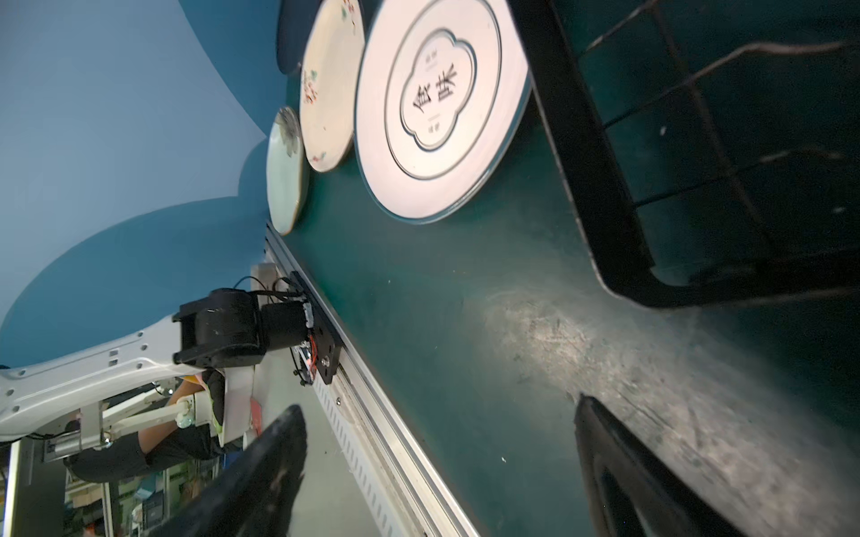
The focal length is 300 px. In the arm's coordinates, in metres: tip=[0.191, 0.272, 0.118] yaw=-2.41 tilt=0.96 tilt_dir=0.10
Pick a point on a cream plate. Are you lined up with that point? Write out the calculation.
Cream plate: pixel (336, 43)
Going straight down, the gripper lands at: (578, 348)
Offset right in the picture ~ -0.289 m
Offset up in the picture ~ 0.300 m
Picture right, in the arm's axes = (cos(yaw), sin(yaw)) = (cos(-2.41), sin(-2.41)) = (-0.744, -0.668)
Picture up, in the arm's axes = (-sin(yaw), cos(yaw)) = (0.668, -0.744)
Move = offset right * picture right + offset up * picture up = -0.289 * (-0.744, -0.668) + 0.300 * (0.668, -0.744) = (0.415, -0.030) m
New position = tip + move = (0.191, 0.272) + (0.415, -0.030) = (0.606, 0.242) m
Length of the move = sqrt(0.415**2 + (-0.030)**2) = 0.416 m
Lined up (within 0.02 m)? 0.416 >= 0.02, so no
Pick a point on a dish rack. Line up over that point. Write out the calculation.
Dish rack: pixel (718, 207)
Going straight down, the gripper lands at: (578, 348)
Offset right in the picture ~ 0.057 m
Offset up in the picture ~ 0.065 m
Picture right, in the arm's axes = (cos(yaw), sin(yaw)) = (cos(-2.41), sin(-2.41)) = (-0.744, -0.668)
Picture up, in the arm's axes = (-sin(yaw), cos(yaw)) = (0.668, -0.744)
Move = offset right * picture right + offset up * picture up = 0.057 * (-0.744, -0.668) + 0.065 * (0.668, -0.744) = (0.001, -0.086) m
New position = tip + move = (0.191, 0.272) + (0.001, -0.086) = (0.192, 0.186) m
Length of the move = sqrt(0.001**2 + (-0.086)**2) = 0.086 m
Lined up already (within 0.02 m)? 0.086 >= 0.02, so no
